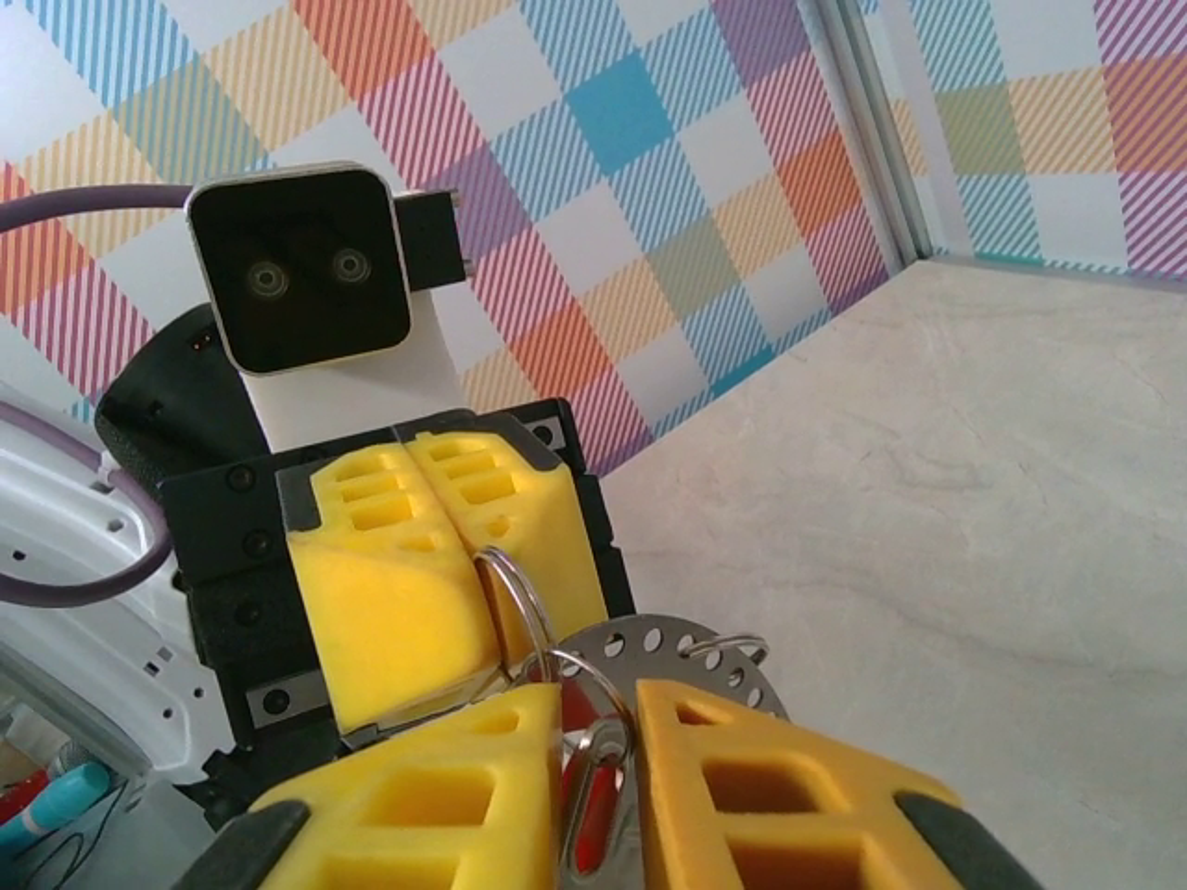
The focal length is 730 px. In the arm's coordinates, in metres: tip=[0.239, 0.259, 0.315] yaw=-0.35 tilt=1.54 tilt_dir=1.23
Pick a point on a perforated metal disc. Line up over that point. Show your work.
Perforated metal disc: pixel (637, 648)
Where the gripper would land: below the picture
Error right in the picture ≈ 0.002 m
Error up in the picture ≈ 0.022 m
Picture right, in the arm's axes = (cos(yaw), sin(yaw)) = (cos(-0.35), sin(-0.35)) = (0.939, -0.343)
Picture up, in the arm's axes = (-sin(yaw), cos(yaw)) = (0.343, 0.939)
Move = error right * picture right + error up * picture up = 0.002 * (0.939, -0.343) + 0.022 * (0.343, 0.939) = (0.009, 0.020) m
Goal = tip + move = (0.239, 0.259) + (0.009, 0.020) = (0.248, 0.279) m
Distance to move = sqrt(0.009^2 + 0.020^2) = 0.022 m
Lined up before moving (within 0.02 m)? 0.022 >= 0.02, so no
